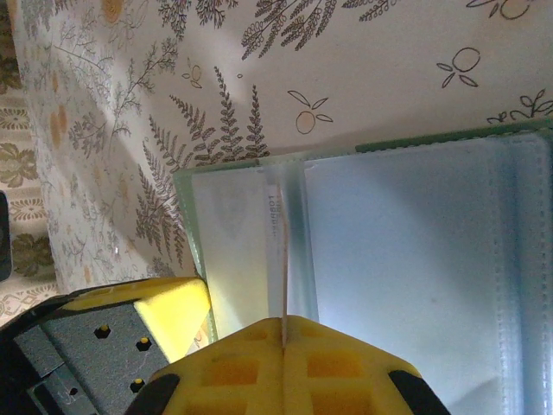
Please report the distance between the lens and the point at (116, 162).

Roughly 25.2 centimetres.

What is the direct line distance between the point at (116, 162) and the point at (530, 170)?

Estimated: 25.3 centimetres.

Kindly provide the distance between the point at (75, 36) and the point at (218, 175).

My estimate is 22.6 centimetres.

Estimate the camera's range to the point at (218, 175).

15.5 centimetres or so.

I'm trying to tell which is farther from the camera, the point at (402, 47) or the point at (75, 36).

The point at (75, 36), I'd say.

What's the camera's distance to the point at (14, 394)?

12.4 centimetres from the camera.

Can you tell how far the point at (376, 292) is from the camera?

About 10.3 centimetres.

